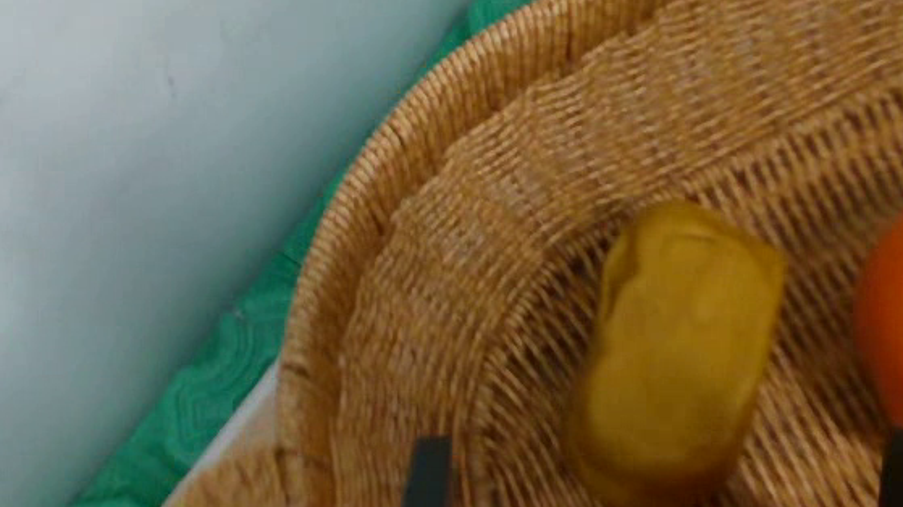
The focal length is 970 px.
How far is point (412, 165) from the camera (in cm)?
27.5
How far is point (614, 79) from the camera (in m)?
0.30
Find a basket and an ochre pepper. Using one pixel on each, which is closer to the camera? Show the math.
Basket: at (800, 100), depth ≈ 33.0 cm
Ochre pepper: at (688, 307), depth ≈ 27.1 cm
Depths: 27.1 < 33.0
Closer to the camera: ochre pepper
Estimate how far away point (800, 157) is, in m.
0.33
